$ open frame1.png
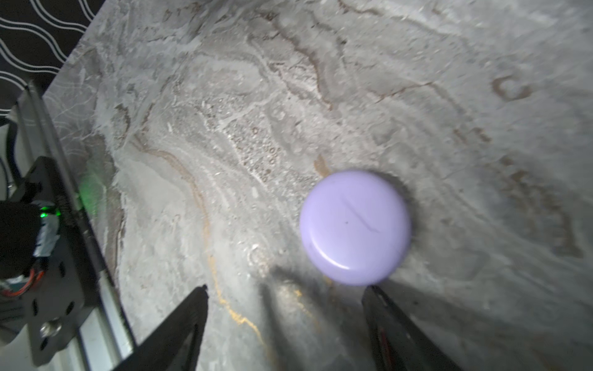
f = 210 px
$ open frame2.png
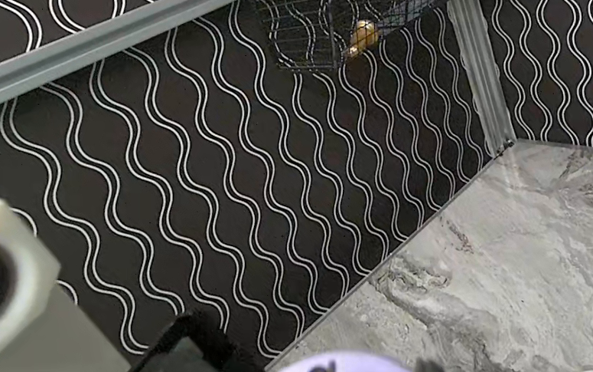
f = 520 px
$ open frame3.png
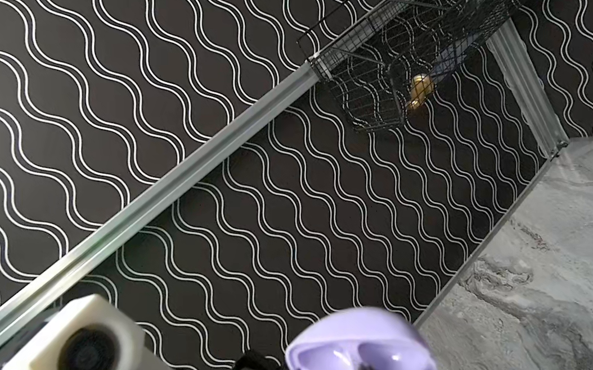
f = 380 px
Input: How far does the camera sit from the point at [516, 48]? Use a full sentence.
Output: The estimated depth of the point at [516, 48] from the camera is 67.3 centimetres.
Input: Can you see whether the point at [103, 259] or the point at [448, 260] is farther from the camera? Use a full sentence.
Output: Of the point at [103, 259] and the point at [448, 260], the more distant from the viewpoint is the point at [448, 260].
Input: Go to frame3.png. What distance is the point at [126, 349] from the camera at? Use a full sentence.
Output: The range from the camera to the point at [126, 349] is 15.1 centimetres.
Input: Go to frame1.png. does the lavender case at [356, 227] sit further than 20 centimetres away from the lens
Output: no
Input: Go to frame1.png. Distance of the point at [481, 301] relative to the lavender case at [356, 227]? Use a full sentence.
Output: The vector from the lavender case at [356, 227] to the point at [481, 301] has a length of 5.6 centimetres.
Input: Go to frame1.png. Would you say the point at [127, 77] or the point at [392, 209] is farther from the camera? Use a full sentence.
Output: Of the point at [127, 77] and the point at [392, 209], the camera is farther from the point at [127, 77].
